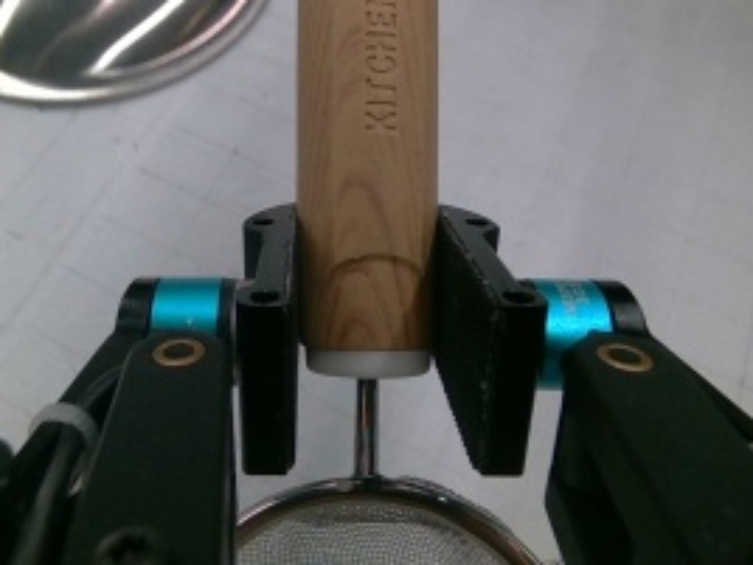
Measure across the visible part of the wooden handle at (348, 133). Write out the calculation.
Real span ≈ 2.0 cm
Opposite edges: (299, 133), (436, 133)
Span in the image = 436 − 299 = 137 px
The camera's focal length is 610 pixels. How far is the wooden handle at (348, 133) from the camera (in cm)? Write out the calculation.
Depth = focal length × real span ÷ span in the image = 610 × 2.0 ÷ 137 = 8.9 cm
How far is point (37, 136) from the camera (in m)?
0.203
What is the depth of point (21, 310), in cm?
17.8
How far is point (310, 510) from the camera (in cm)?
8.4
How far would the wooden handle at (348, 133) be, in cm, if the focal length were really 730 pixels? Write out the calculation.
Depth = focal length × real span ÷ span in the image = 730 × 2.0 ÷ 137 = 10.7 cm
